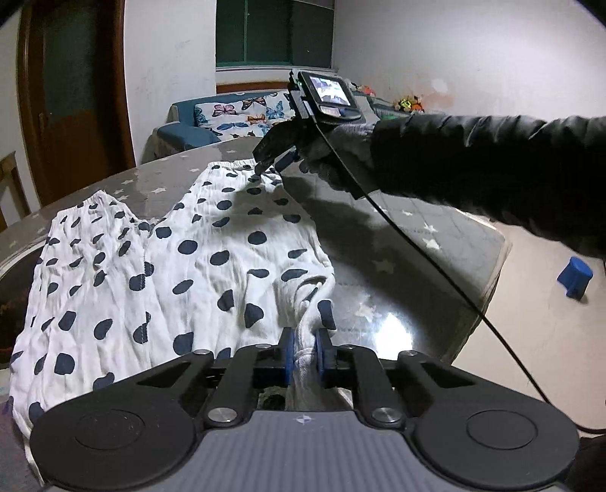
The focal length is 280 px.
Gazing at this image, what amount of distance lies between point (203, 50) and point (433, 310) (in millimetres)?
2475

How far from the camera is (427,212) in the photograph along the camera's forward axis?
1.243 ft

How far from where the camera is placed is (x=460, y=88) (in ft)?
6.96

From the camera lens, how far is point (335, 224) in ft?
1.10

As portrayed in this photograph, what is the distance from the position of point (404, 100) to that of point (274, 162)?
10.169ft

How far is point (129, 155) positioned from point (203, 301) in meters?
2.20

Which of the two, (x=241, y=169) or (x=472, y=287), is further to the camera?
(x=241, y=169)

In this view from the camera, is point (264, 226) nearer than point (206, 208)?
Yes

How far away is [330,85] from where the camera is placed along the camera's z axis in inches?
12.15

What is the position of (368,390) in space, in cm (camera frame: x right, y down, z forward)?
(1.8, 3.4, 7.1)

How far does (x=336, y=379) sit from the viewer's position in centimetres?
9.8

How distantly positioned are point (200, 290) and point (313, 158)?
220 mm

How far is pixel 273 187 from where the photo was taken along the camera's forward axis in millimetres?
405

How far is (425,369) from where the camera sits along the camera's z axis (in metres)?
0.09

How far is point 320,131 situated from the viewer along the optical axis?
1.012ft

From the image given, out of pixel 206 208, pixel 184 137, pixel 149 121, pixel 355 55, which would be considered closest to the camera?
pixel 206 208

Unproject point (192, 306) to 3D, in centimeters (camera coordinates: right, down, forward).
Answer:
(-9.2, 3.3, 21.5)

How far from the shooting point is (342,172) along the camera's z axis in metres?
0.33

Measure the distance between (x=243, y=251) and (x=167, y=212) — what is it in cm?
16.9

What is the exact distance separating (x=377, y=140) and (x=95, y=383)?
342 millimetres

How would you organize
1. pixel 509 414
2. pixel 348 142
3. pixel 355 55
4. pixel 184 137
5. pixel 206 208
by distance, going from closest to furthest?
pixel 509 414
pixel 348 142
pixel 206 208
pixel 184 137
pixel 355 55

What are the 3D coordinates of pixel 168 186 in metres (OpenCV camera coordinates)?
(-0.239, -0.141, 0.439)

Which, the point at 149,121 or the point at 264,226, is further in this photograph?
the point at 149,121
